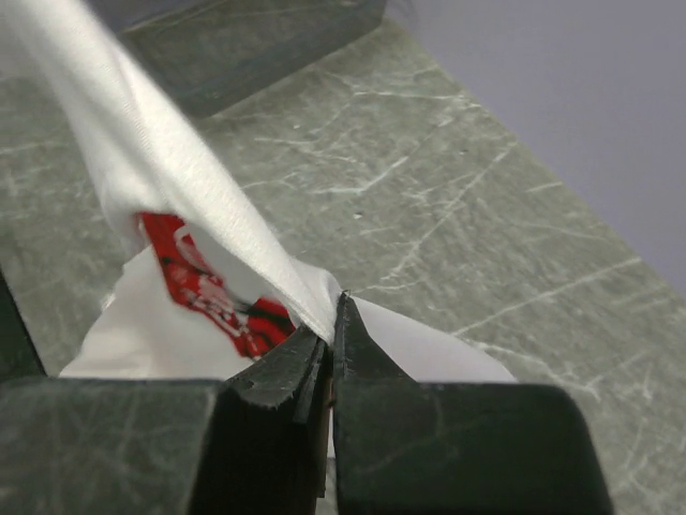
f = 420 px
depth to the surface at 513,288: 55.0 centimetres
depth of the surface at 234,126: 63.0 centimetres
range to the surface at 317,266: 54.6 centimetres
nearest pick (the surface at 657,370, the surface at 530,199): the surface at 657,370
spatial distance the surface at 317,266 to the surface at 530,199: 32.4 centimetres
